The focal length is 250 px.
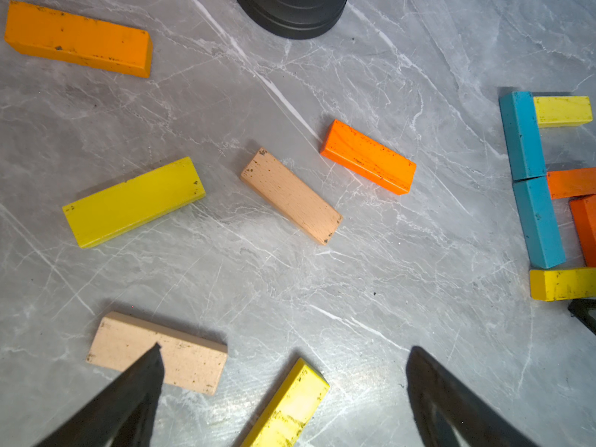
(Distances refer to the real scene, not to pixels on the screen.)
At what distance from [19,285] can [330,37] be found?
31.3 cm

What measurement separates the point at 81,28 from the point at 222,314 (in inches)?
8.75

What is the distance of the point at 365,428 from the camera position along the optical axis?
8.86 inches

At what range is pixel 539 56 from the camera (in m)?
0.32

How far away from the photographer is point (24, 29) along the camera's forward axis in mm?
161

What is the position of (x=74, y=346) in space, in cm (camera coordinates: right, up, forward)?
(-15.7, -8.1, 17.1)

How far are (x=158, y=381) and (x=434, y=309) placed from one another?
9.72 inches

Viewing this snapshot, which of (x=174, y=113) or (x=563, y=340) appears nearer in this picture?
(x=174, y=113)

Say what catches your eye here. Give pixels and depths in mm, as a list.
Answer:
- amber bar (78, 38): 170 mm
- cropped yellow bar (286, 403): 194 mm
- bright orange bar (368, 157): 227 mm
- darker tan bar (292, 196): 205 mm
- loose yellow bar (133, 202): 173 mm
- pale tan bar (192, 363): 178 mm

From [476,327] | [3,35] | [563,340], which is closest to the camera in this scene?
[3,35]

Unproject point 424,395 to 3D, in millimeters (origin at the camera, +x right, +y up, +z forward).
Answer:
(43, -55, 89)

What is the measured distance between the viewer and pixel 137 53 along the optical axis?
0.590 ft

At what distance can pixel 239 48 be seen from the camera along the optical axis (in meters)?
0.21

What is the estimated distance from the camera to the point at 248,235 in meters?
0.21

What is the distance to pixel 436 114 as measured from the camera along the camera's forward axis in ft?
0.88

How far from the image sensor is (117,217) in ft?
0.56

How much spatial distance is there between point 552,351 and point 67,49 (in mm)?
523

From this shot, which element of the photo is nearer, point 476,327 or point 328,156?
point 328,156
